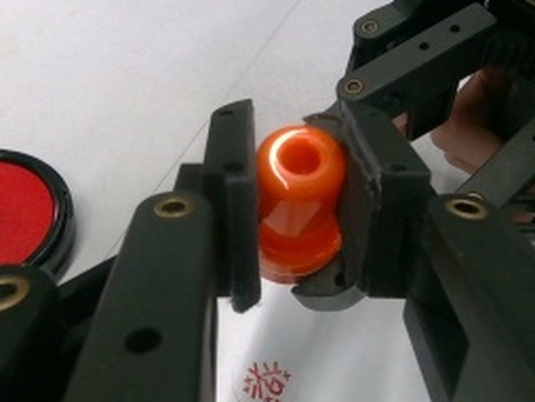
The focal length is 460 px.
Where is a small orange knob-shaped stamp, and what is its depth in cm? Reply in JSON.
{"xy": [302, 167], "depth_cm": 10.4}
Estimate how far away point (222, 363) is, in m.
0.162
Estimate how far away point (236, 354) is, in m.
0.165
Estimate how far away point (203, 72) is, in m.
0.261
